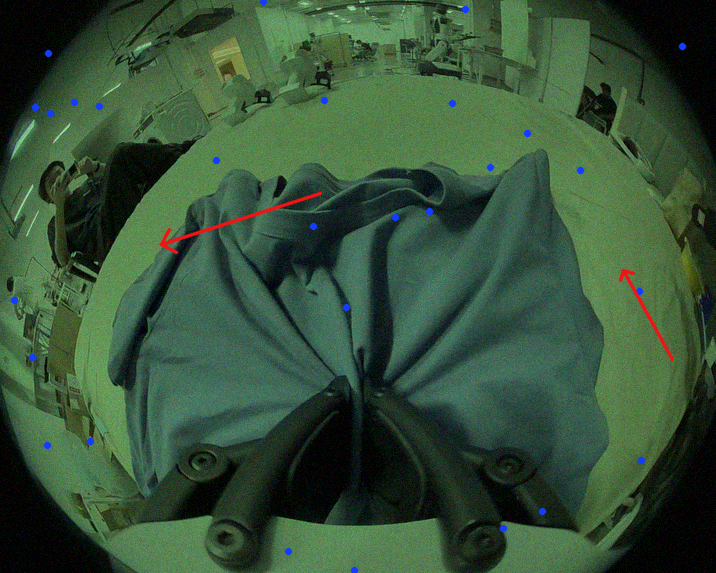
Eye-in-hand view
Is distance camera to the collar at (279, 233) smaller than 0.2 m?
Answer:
yes
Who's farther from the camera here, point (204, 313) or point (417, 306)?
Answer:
point (204, 313)
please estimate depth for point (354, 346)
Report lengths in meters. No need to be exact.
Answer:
roughly 0.11 m
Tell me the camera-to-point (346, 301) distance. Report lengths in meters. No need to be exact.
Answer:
roughly 0.12 m
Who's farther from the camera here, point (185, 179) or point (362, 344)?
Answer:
point (185, 179)
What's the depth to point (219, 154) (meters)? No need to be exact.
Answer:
roughly 0.31 m
